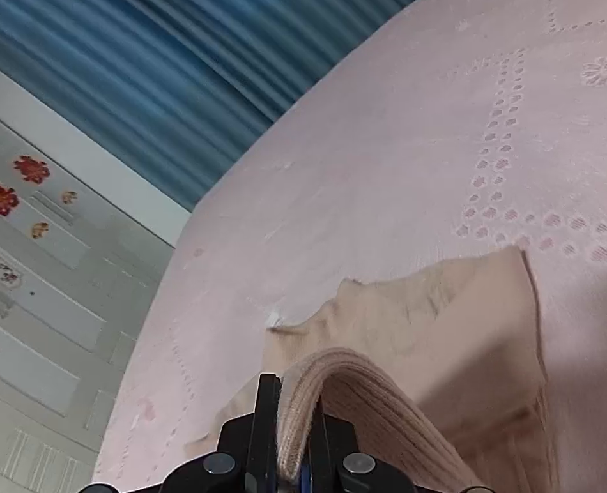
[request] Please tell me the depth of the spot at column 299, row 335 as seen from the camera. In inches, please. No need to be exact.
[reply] 18 inches
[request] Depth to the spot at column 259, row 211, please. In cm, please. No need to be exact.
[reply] 94 centimetres
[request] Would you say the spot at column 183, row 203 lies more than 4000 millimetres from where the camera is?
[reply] No
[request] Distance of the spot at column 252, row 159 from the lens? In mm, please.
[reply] 1423 millimetres
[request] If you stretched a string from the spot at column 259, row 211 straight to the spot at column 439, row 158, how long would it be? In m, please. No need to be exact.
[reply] 0.53 metres
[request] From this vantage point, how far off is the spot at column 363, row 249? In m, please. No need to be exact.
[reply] 0.50 metres
